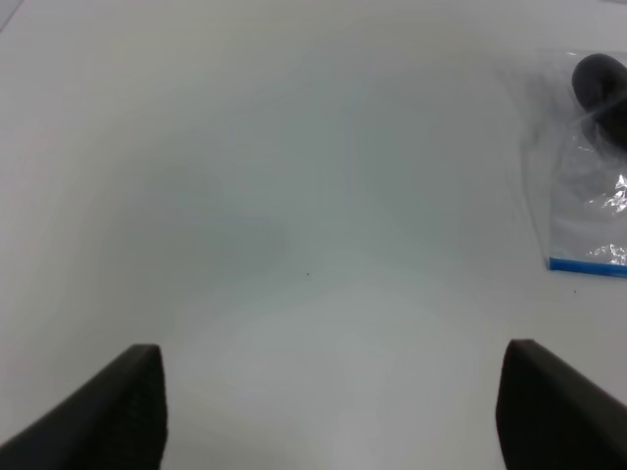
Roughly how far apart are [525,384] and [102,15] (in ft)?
1.760

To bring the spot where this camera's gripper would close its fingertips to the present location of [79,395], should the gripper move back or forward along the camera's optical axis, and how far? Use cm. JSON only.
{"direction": "back", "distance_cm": 2.5}

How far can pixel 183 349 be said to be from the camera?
36.1cm

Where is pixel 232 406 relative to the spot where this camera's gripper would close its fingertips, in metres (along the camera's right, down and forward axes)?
(-0.053, 0.067, 0.221)

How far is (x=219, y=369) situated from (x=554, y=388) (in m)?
0.276

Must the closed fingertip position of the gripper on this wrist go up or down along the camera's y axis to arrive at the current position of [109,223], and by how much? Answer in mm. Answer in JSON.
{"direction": "up", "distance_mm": 40}

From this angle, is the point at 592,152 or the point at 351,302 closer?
the point at 351,302

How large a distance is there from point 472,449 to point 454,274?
117mm

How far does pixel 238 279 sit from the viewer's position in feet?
1.281

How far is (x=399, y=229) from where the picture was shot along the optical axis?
42.6 cm

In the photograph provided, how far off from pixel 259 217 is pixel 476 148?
0.626ft

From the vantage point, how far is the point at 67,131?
0.451 meters

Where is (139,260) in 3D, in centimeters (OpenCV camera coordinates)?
(-11.8, 1.5, 39.3)

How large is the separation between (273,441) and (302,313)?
0.081 m

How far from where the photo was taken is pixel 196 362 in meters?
0.357

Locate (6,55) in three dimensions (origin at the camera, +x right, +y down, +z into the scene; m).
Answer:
(-0.259, -0.152, 0.497)

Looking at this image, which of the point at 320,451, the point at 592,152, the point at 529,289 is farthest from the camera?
the point at 592,152

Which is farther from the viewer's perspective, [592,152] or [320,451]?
[592,152]

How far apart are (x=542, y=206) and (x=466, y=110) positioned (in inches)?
4.40

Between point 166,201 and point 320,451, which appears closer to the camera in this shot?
point 320,451

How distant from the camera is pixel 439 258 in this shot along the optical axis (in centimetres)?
41.5

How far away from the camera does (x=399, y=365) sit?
365 millimetres

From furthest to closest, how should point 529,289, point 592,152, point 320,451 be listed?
point 592,152 > point 529,289 > point 320,451

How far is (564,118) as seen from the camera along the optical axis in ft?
1.691

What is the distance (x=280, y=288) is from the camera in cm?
38.9

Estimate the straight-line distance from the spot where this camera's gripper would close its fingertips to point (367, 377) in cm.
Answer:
24.4

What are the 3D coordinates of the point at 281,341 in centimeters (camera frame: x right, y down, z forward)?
(-2.3, 6.4, 36.9)
